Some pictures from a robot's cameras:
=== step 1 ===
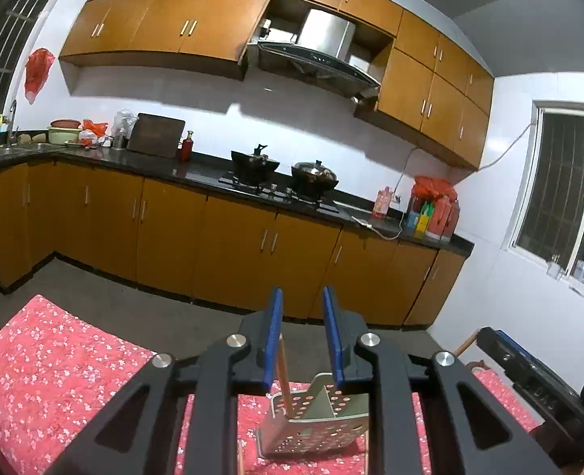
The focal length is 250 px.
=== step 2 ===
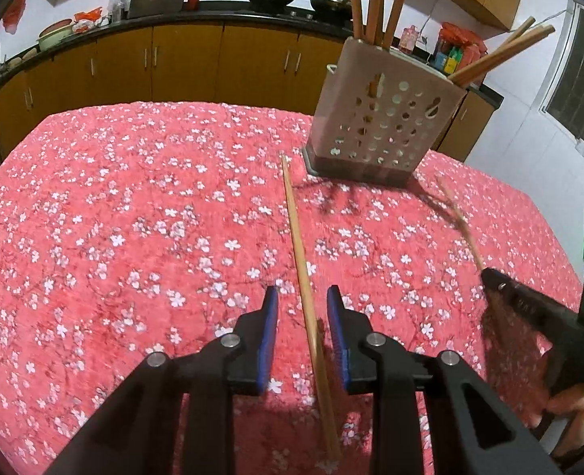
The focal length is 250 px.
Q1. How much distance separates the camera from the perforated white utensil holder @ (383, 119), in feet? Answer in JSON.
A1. {"result_ft": 0.7}

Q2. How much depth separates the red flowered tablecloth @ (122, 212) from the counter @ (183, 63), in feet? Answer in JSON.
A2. {"result_ft": 2.6}

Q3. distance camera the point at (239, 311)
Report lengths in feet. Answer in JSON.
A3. {"result_ft": 0.5}

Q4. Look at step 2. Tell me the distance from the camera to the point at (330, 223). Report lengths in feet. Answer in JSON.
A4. {"result_ft": 0.7}

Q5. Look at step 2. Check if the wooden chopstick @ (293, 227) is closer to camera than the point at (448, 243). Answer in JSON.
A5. {"result": true}

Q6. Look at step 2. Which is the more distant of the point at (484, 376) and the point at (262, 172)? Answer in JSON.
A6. {"result": "point at (262, 172)"}

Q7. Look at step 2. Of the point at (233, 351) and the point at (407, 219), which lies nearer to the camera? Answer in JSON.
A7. {"result": "point at (233, 351)"}

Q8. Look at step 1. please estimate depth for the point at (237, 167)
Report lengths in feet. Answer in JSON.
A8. {"result_ft": 4.7}

